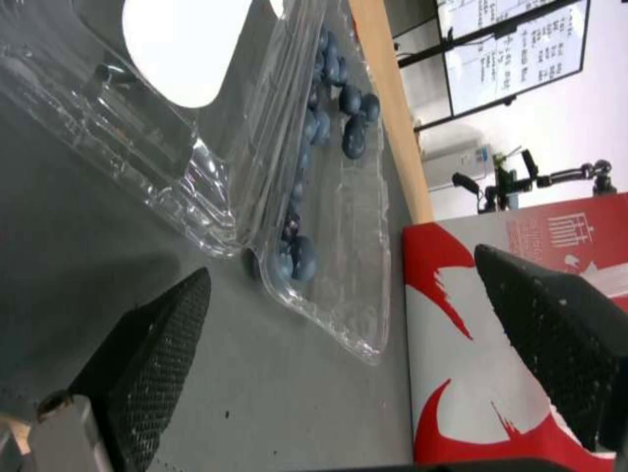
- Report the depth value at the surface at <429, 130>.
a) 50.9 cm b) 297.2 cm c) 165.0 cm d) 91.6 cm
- b) 297.2 cm
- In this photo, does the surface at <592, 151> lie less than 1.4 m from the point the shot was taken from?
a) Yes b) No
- b) No
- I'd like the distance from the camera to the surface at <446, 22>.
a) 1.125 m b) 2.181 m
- b) 2.181 m
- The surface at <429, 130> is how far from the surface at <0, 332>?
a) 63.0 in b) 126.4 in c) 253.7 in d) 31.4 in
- b) 126.4 in
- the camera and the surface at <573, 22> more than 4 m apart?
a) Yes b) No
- b) No
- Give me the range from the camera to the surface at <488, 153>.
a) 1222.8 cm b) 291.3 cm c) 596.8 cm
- b) 291.3 cm
